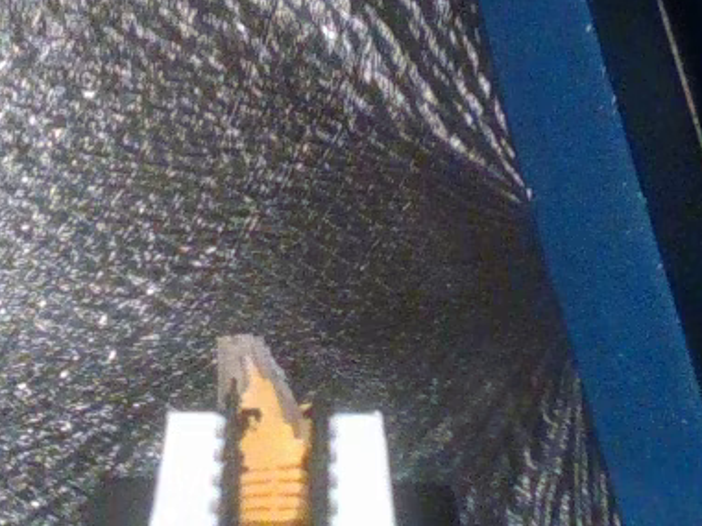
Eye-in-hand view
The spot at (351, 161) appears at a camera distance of 39.7 cm.
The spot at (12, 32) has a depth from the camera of 36.2 cm.
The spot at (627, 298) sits 47.2 cm from the camera.
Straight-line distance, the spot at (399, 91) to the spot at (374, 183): 3.8 cm.
